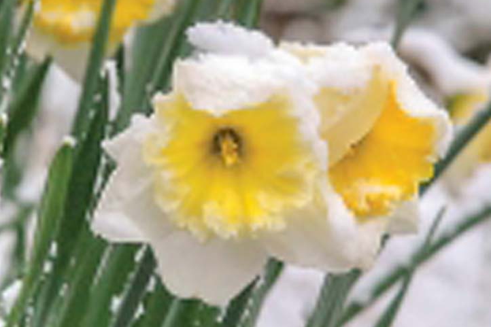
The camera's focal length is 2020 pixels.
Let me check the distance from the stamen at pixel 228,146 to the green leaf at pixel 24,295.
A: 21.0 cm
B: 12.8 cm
A
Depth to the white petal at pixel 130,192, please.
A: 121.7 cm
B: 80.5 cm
B
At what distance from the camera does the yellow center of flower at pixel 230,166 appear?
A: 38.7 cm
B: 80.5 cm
B
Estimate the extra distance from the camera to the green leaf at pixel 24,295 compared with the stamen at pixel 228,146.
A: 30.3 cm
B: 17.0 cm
B
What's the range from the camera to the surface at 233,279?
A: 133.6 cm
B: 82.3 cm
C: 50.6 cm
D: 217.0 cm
B
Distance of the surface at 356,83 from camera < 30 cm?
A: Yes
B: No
B
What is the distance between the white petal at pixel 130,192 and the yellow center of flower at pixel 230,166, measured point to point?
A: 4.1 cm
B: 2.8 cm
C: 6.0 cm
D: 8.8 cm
A
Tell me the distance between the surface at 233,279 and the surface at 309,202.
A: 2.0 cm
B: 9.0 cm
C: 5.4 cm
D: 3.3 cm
C
